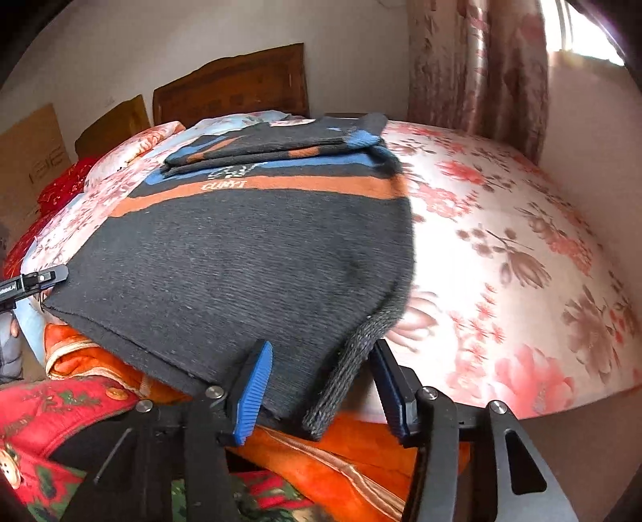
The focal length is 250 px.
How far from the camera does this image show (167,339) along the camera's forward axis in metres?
0.14

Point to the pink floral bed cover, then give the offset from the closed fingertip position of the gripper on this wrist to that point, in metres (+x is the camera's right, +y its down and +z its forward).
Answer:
[502, 241], offset (0.169, -0.072, 0.054)

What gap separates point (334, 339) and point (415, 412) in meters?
0.07

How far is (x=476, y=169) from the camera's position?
290 millimetres

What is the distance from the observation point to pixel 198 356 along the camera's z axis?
129 millimetres

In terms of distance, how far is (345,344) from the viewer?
0.407 feet

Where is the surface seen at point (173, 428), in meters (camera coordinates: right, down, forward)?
(-0.047, 0.048, 0.059)

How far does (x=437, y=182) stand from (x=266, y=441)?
30.2 cm

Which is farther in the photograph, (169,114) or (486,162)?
(169,114)

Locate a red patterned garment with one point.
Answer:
(60, 434)

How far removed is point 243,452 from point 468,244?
0.22 m

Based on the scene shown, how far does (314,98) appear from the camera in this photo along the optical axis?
1518 millimetres

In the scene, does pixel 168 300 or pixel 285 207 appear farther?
pixel 285 207

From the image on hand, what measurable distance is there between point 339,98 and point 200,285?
190.8 centimetres

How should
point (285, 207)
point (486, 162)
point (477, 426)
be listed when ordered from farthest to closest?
point (486, 162), point (285, 207), point (477, 426)

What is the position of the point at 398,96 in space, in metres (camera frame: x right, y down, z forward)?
(0.567, -1.319, 1.352)

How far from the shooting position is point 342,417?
10.8 centimetres

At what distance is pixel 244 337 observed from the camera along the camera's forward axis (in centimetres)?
13.5

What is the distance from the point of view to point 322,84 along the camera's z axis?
1.42 m
